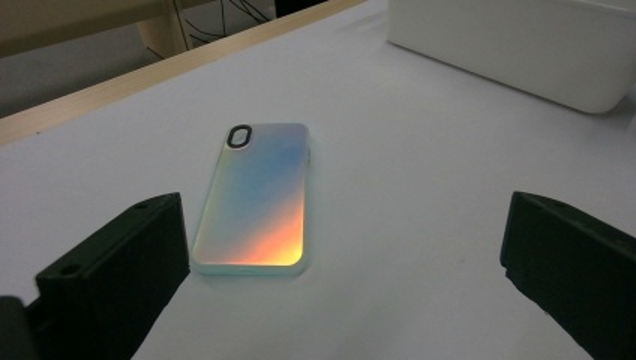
Is the phone at [255, 198] more than 20 cm wide from edge to edge? no
Is the long white bin at [518, 45] on the right-hand or left-hand side of the phone at [255, 198] in this picture? right
With respect to the picture, does the phone at [255, 198] head down or up to reach the long white bin at [518, 45]? up
